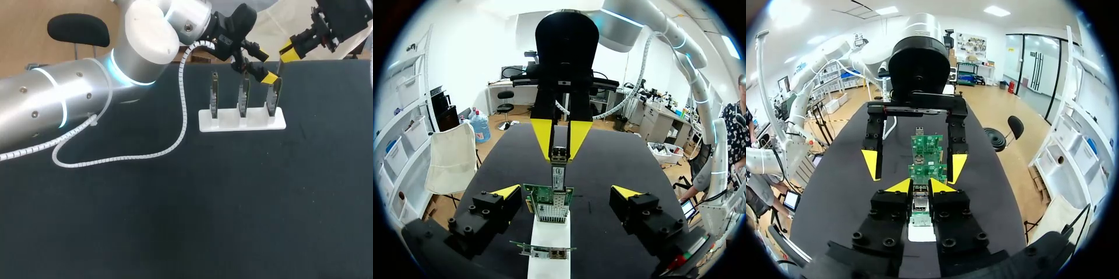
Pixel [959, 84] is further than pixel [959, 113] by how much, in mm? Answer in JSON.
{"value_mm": 3417}
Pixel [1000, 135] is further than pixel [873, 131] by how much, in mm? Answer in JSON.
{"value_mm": 980}
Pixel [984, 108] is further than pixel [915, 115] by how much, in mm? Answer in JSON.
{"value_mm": 2243}
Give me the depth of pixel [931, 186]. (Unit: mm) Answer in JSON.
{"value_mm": 102}
